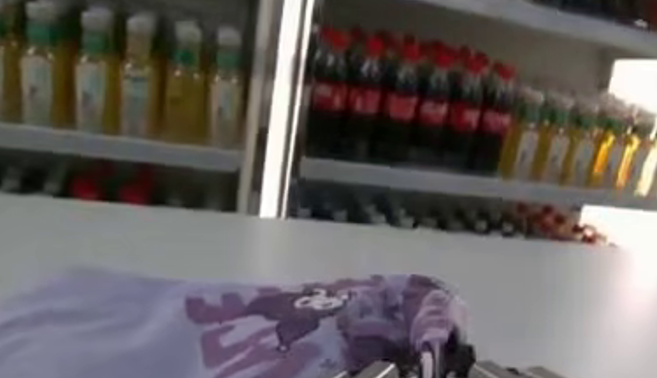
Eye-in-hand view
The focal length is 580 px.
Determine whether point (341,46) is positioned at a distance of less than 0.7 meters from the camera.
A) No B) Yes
A)
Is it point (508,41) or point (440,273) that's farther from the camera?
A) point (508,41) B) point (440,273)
A)
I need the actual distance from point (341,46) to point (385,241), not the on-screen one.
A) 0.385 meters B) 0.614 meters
B)
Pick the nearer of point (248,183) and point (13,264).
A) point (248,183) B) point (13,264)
B)
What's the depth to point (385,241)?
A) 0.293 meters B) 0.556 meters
B)
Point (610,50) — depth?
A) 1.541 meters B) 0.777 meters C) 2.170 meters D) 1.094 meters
A)
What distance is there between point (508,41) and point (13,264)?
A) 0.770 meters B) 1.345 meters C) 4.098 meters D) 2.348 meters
B)
